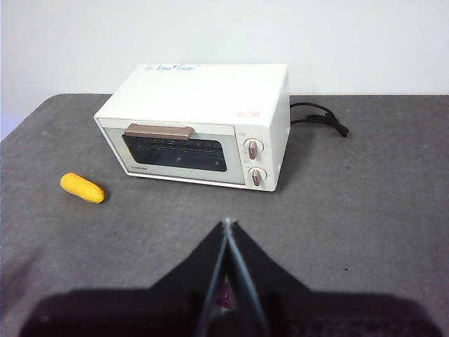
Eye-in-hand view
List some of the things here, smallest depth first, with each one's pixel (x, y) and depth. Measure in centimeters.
- white toaster oven: [221, 125], 56.0 cm
- yellow corn: [73, 183], 74.1 cm
- black power cord: [329, 118], 80.1 cm

